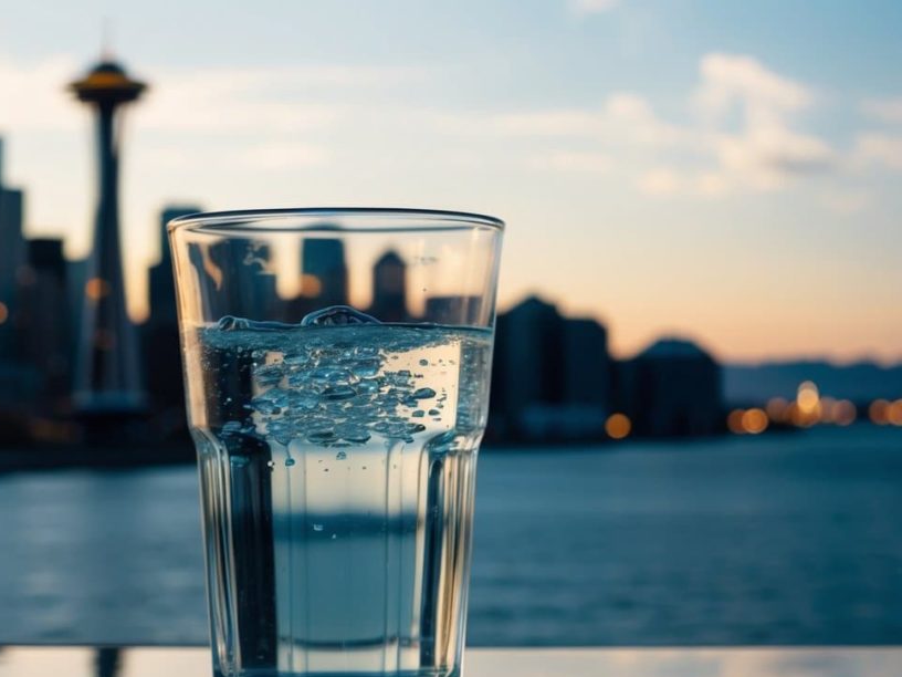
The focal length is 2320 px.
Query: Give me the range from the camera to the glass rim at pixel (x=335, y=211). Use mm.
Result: 583 mm.
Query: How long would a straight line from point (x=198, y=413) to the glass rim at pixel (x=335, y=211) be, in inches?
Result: Just about 2.9 in.
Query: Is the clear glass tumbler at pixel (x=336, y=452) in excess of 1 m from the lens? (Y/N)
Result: N.
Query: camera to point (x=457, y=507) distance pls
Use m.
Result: About 0.618 m from the camera.
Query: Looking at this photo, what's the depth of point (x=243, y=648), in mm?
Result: Somewhere near 595 mm.
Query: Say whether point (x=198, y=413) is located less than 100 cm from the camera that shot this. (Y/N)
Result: Y.
